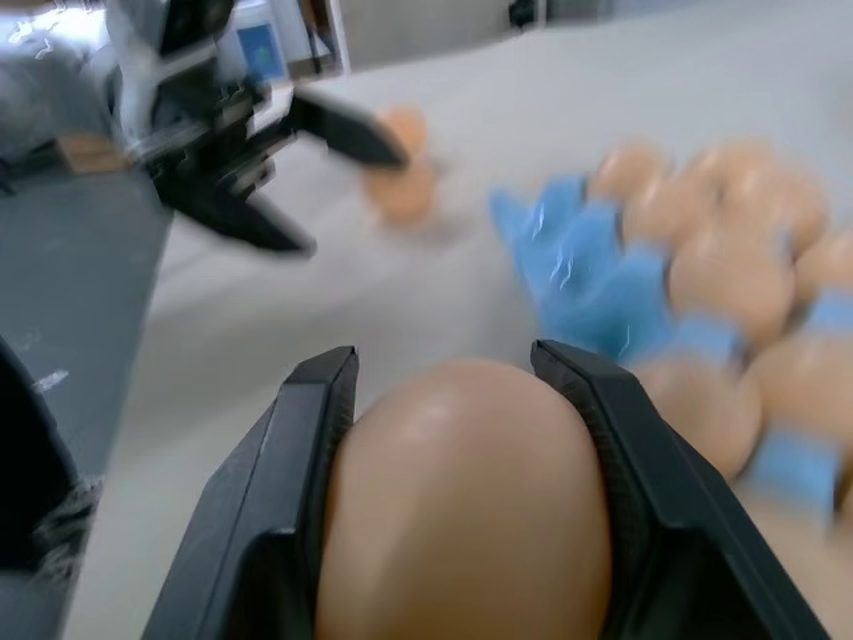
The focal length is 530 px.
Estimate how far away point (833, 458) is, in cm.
13.7
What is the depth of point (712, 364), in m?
0.149
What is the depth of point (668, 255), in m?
0.210
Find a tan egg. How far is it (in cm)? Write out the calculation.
Position in the image: (467, 510)
Opposite edges: (328, 500), (604, 500)
Span in the image = 604 - 328 = 276 px
Actual span ≈ 3.4 cm
Distance = focal length * actual span / span in the image = 530 * 3.4 / 276 = 6.5 cm
